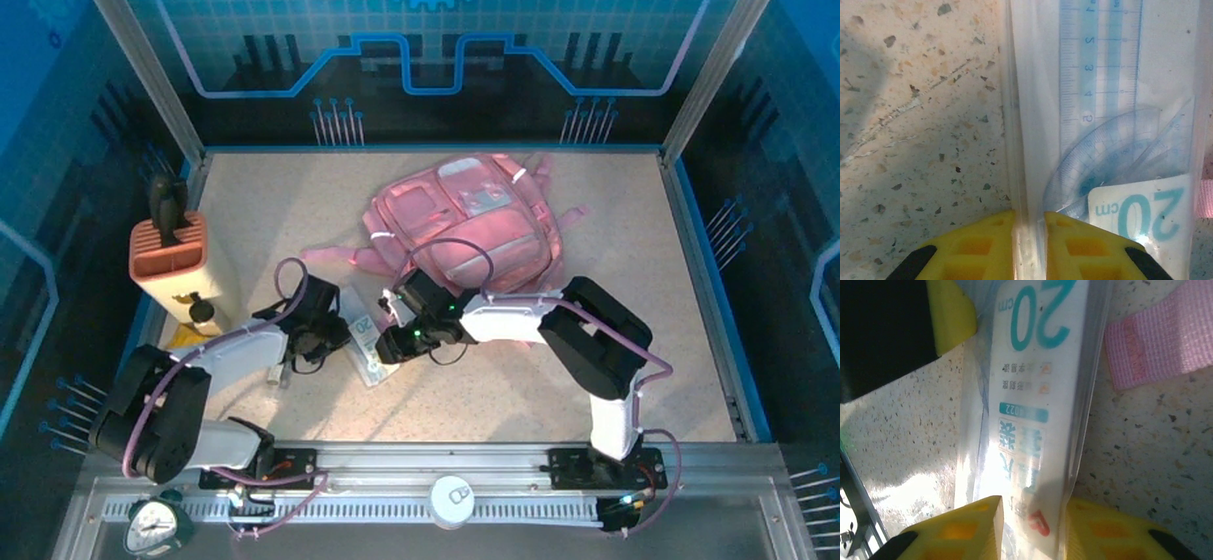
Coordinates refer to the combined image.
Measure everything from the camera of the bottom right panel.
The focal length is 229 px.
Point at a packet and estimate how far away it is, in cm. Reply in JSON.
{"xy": [1032, 397], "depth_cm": 8.9}
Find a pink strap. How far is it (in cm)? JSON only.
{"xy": [1166, 338], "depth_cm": 7.7}
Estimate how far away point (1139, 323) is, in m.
0.08
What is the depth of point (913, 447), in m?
0.17
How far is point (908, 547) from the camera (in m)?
0.06
